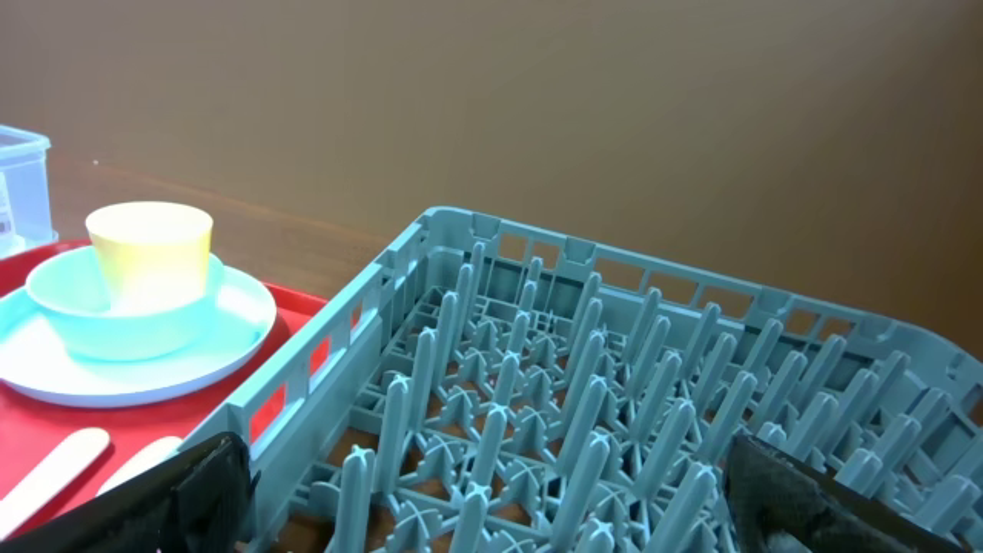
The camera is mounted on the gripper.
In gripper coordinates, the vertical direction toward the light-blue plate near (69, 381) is down.
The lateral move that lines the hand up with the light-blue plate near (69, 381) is 272 mm left.
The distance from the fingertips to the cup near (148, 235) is 359 mm.
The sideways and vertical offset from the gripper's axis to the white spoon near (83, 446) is 227 mm left and 132 mm down.
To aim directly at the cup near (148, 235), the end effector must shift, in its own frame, down.
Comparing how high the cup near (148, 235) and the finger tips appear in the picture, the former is higher.
